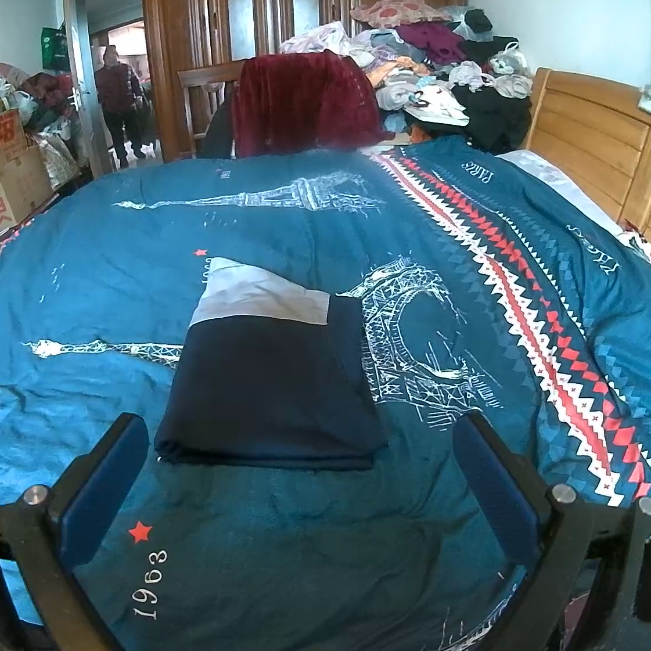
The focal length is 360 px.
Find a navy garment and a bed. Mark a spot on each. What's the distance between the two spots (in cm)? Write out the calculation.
Navy garment: at (268, 392), depth ~ 40.3 cm
Bed: at (71, 369), depth ~ 44.0 cm
Difference in the image plane ~ 29.5 cm
Depth difference = 44.0 - 40.3 = 3.7 cm
Distance = sqrt(difference in the image plane**2 + depth difference**2) = sqrt(29.5**2 + 3.7**2) = 29.7 cm
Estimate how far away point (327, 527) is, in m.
0.297
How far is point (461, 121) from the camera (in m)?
1.128
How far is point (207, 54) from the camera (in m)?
1.688
